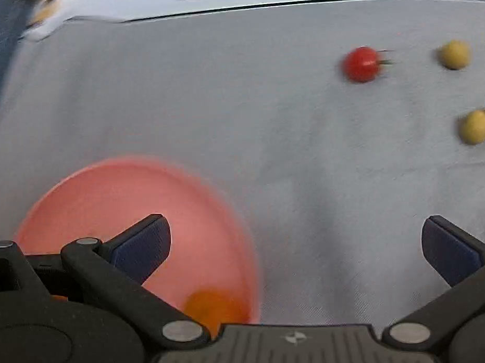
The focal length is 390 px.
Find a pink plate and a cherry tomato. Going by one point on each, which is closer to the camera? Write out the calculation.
Pink plate: pixel (107, 196), depth ≈ 27.3 cm
Cherry tomato: pixel (362, 64), depth ≈ 33.5 cm
Comparison: 27.3 < 33.5
Closer: pink plate
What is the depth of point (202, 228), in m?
0.26
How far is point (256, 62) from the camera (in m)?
0.36
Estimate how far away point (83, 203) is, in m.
0.27
